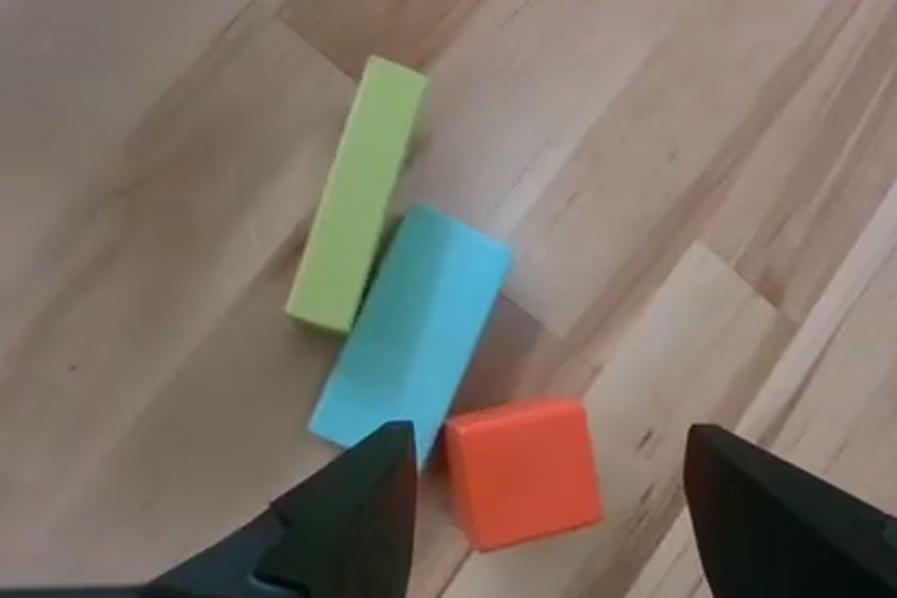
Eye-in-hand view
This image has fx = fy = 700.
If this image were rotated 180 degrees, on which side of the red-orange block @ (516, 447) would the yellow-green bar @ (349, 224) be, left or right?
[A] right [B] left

A

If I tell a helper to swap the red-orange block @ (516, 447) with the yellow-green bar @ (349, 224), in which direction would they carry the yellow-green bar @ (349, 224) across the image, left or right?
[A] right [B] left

A

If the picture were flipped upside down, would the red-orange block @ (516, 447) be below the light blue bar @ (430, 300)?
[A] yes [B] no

B

